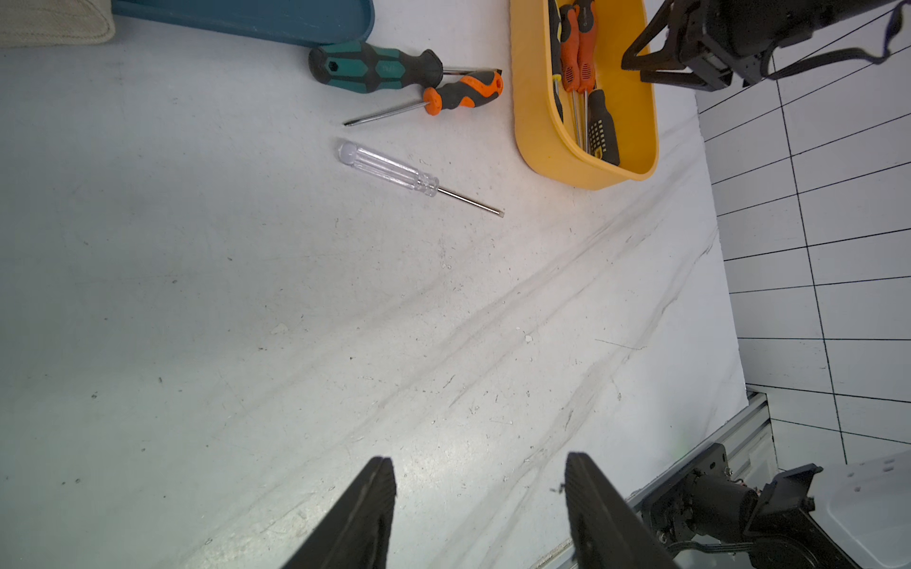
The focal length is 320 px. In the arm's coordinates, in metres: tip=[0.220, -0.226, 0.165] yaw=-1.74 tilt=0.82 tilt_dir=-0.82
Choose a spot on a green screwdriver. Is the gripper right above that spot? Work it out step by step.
Green screwdriver: at (378, 67)
Going straight down, the gripper lands at: (351, 394)
Error right in the image ≈ 0.000 m
Error up in the image ≈ 0.212 m
Image right, in the arm's axes = (cos(yaw), sin(yaw)) = (cos(-1.74), sin(-1.74)) = (-0.168, -0.986)
Image up, in the arm's axes = (-sin(yaw), cos(yaw)) = (0.986, -0.168)
Move = error right × image right + error up × image up = 0.000 × (-0.168, -0.986) + 0.212 × (0.986, -0.168) = (0.209, -0.036) m
Target = tip + move = (0.220, -0.226) + (0.209, -0.036) = (0.429, -0.262) m
Length of the move = √(0.209² + (-0.036)²) = 0.212 m
Lined up (within 0.02 m)? 0.212 ≥ 0.02, so no
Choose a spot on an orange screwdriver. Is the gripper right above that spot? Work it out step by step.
Orange screwdriver: at (463, 91)
Going straight down, the gripper lands at: (351, 394)
Error right in the image ≈ 0.075 m
Error up in the image ≈ 0.230 m
Image right, in the arm's axes = (cos(yaw), sin(yaw)) = (cos(-1.74), sin(-1.74)) = (-0.168, -0.986)
Image up, in the arm's axes = (-sin(yaw), cos(yaw)) = (0.986, -0.168)
Move = error right × image right + error up × image up = 0.075 × (-0.168, -0.986) + 0.230 × (0.986, -0.168) = (0.214, -0.113) m
Target = tip + move = (0.220, -0.226) + (0.214, -0.113) = (0.434, -0.339) m
Length of the move = √(0.214² + (-0.113)²) = 0.242 m
Lined up (within 0.02 m)? 0.242 ≥ 0.02, so no
